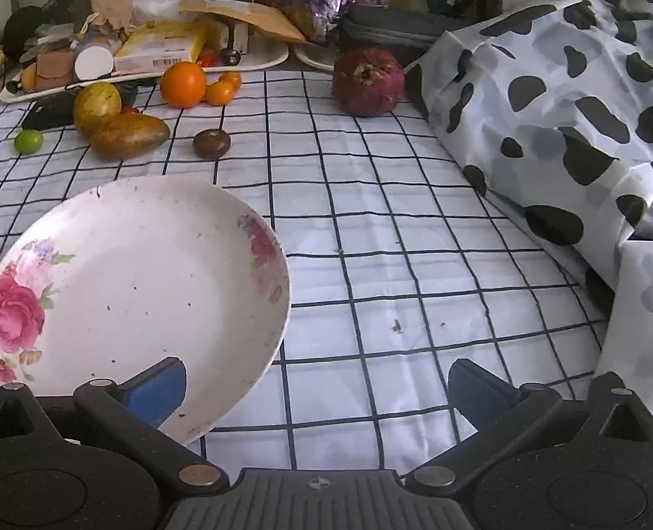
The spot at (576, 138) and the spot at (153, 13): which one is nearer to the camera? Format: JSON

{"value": "spot at (576, 138)"}

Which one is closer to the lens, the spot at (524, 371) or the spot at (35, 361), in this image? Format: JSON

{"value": "spot at (35, 361)"}

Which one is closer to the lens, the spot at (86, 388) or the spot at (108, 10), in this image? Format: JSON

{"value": "spot at (86, 388)"}

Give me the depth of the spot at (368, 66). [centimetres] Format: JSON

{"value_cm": 36.3}

